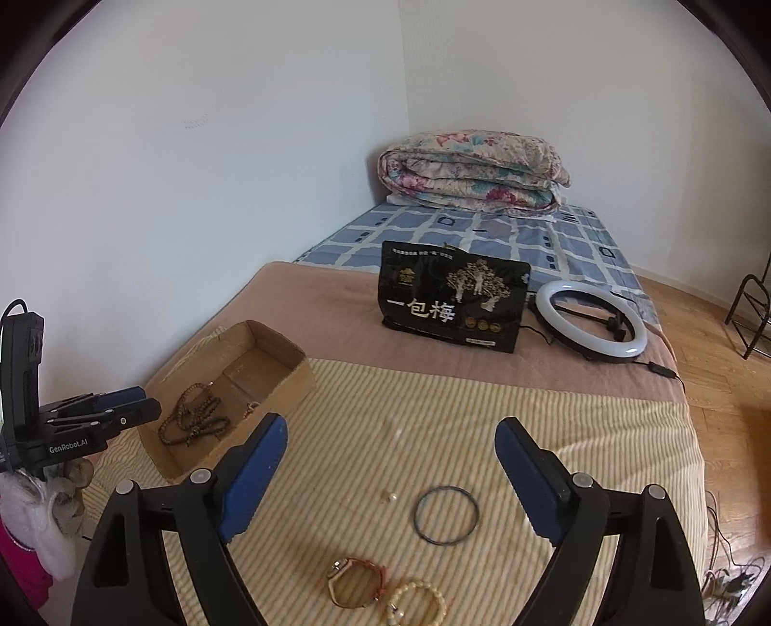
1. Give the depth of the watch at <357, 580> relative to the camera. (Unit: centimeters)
Depth: 21.9cm.
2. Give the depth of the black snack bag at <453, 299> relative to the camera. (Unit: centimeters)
Depth: 44.6cm.
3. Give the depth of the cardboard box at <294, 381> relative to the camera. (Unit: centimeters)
Depth: 36.9cm.
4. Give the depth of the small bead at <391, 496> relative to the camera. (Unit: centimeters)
Depth: 28.9cm.
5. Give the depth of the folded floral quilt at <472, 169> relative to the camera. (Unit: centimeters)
Depth: 94.5cm.
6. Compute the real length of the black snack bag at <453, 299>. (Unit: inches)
About 9.1in.
